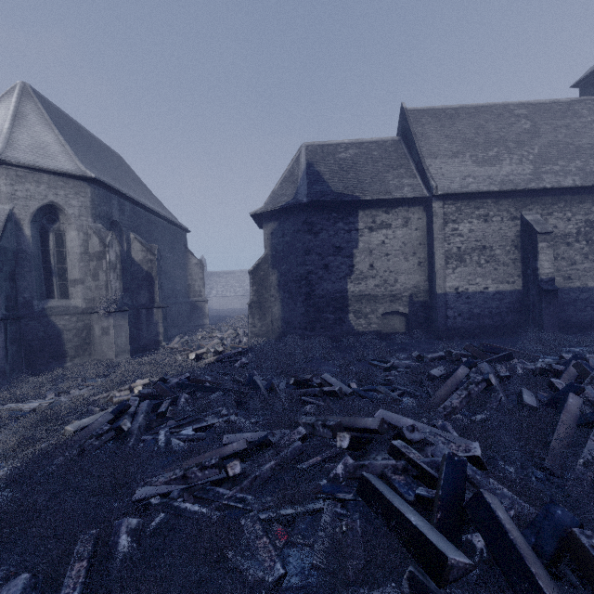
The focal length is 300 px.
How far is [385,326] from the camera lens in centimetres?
1543

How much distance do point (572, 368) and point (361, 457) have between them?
5.89 meters

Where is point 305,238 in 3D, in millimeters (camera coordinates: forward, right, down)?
(15000, 445, -2977)

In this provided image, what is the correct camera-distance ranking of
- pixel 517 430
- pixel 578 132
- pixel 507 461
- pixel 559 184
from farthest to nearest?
pixel 578 132 → pixel 559 184 → pixel 517 430 → pixel 507 461

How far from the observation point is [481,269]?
1417 cm

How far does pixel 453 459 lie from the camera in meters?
3.18

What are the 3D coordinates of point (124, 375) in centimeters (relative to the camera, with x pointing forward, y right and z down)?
(888, -514, 234)

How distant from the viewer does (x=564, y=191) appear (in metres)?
14.0

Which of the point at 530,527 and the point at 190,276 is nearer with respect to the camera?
the point at 530,527

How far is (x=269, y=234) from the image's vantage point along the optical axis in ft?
55.0

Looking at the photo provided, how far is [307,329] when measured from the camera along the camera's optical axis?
15.2m

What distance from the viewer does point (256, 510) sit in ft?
11.1

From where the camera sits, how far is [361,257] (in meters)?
14.9

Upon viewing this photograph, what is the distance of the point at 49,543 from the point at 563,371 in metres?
9.26

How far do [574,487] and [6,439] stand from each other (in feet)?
27.4

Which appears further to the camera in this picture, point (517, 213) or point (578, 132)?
point (578, 132)

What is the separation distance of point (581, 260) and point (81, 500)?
1971cm

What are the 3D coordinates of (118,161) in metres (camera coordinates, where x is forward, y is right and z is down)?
(17.91, -10.77, -8.14)

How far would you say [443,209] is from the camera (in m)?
14.2

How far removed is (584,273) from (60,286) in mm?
22948

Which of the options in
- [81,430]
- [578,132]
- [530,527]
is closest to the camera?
[530,527]

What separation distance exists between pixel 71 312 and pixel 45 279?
1491 mm

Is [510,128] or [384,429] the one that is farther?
[510,128]
